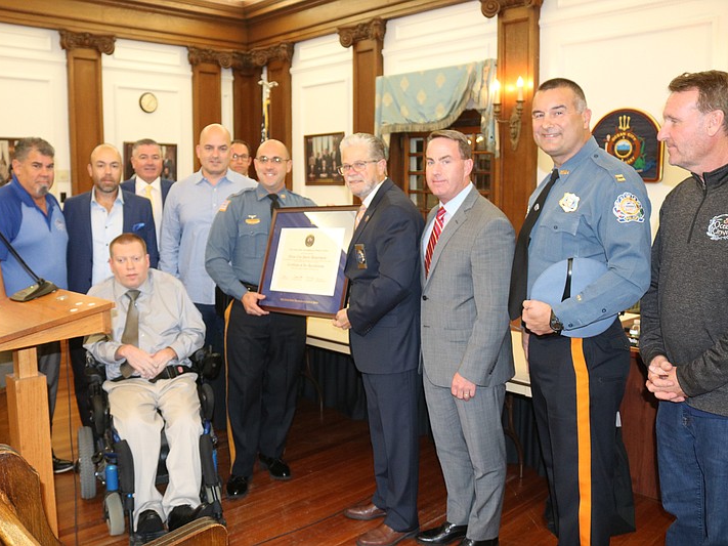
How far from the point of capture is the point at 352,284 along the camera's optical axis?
3232 mm

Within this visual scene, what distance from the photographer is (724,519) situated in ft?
6.87

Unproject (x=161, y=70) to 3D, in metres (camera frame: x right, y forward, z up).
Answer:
(-2.83, 9.38, 2.83)

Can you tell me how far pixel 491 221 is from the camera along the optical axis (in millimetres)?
2760

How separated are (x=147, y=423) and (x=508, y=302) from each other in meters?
1.76

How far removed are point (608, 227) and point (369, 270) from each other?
43.5 inches

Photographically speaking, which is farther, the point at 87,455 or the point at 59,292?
the point at 87,455

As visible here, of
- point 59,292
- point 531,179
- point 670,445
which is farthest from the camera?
point 531,179

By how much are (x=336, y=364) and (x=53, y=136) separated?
5.53m

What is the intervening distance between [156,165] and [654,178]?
4.22 meters

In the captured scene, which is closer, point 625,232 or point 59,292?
point 625,232

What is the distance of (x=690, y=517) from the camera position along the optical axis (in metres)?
2.27

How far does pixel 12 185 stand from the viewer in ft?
12.3

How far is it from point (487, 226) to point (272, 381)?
1.76 meters

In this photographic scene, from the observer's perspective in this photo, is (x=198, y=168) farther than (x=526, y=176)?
Yes

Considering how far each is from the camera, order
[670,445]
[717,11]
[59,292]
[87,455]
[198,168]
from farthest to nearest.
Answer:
[198,168] → [717,11] → [87,455] → [59,292] → [670,445]

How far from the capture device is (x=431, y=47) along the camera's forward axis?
7.71 m

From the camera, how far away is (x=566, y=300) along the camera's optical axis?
2.42 m

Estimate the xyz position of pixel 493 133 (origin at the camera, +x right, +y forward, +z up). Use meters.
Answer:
(1.35, 7.07, 1.45)

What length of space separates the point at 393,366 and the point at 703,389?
1.36 metres

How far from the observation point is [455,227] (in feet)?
9.37

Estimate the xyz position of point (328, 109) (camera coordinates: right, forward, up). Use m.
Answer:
(-0.48, 9.08, 2.21)

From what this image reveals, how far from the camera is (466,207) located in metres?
2.86
